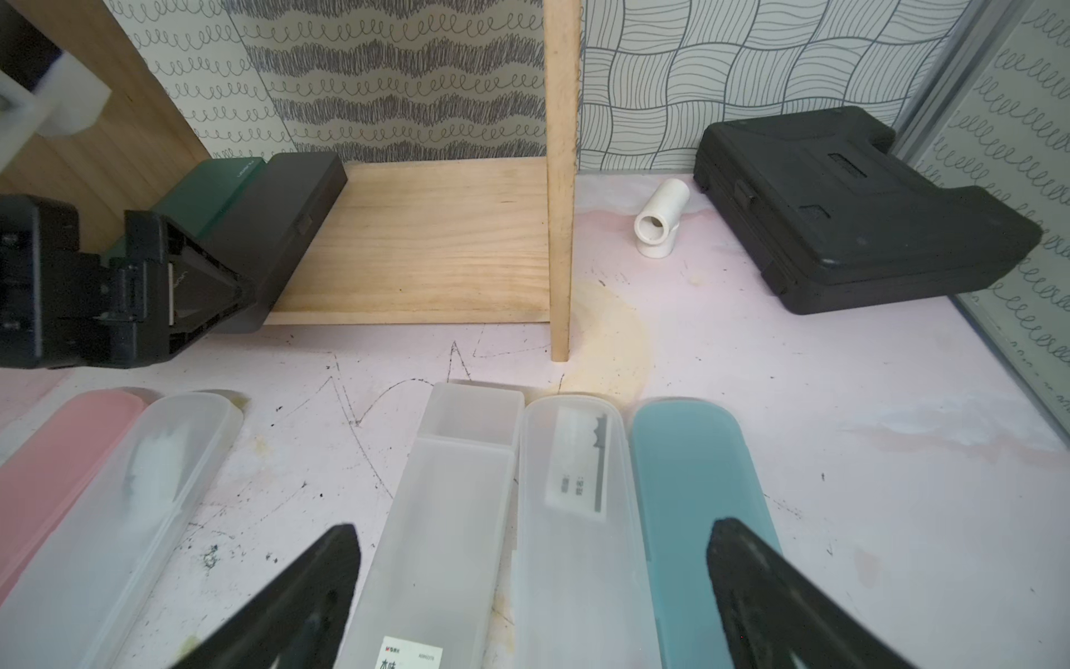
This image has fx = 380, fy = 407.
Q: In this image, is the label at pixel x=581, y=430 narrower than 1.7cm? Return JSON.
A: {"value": false}
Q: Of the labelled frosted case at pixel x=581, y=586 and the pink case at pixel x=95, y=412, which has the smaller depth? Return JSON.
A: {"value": "labelled frosted case"}
